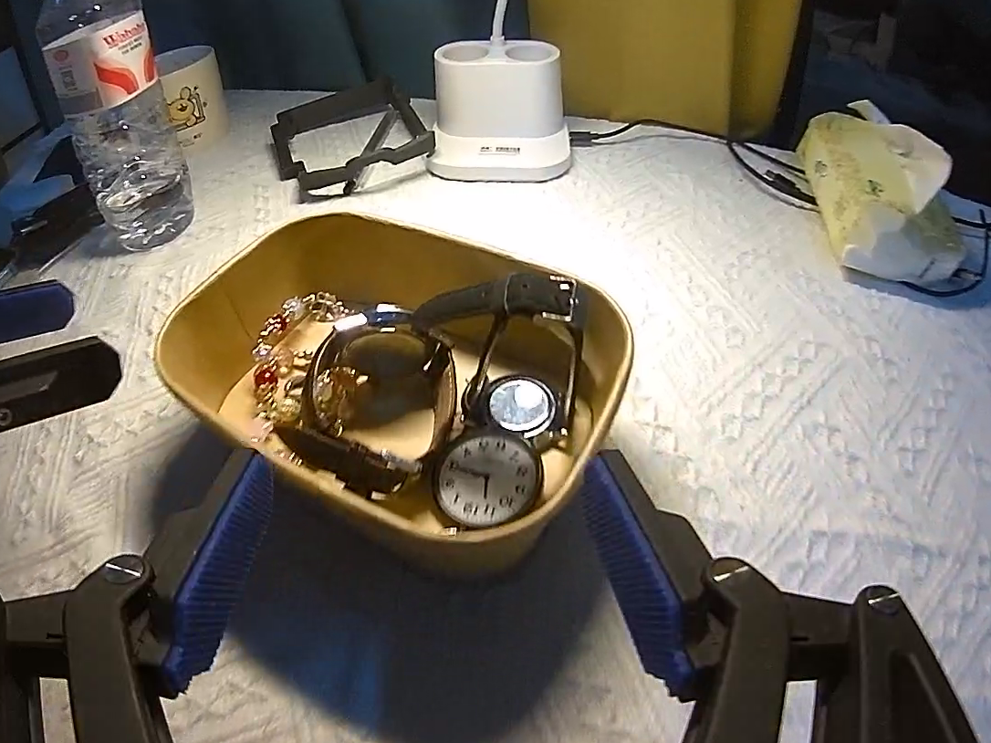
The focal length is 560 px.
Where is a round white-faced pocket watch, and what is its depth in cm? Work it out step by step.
Pixel: (488, 480)
Endpoints: (432, 485), (541, 474)
Size in the image = sqrt((541 - 432)**2 + (485 - 474)**2) = 110 px
True size ~ 3.8 cm
Depth = focal length * true size / size in the image = 560 * 3.8 / 110 = 19.3 cm
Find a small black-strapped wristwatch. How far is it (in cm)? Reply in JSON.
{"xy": [517, 401], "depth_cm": 21.3}
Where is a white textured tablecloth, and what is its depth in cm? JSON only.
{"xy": [798, 404], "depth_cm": 20.8}
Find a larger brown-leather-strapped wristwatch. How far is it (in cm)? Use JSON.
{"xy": [383, 392], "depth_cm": 23.3}
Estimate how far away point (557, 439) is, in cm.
20.0
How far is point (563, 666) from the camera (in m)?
0.150
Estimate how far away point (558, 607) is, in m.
0.166
